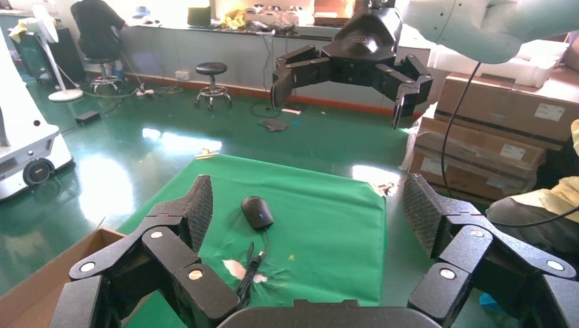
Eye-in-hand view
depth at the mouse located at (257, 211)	0.710m
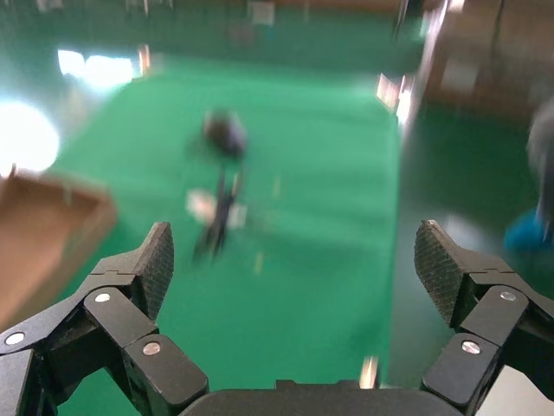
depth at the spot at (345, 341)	0.446m
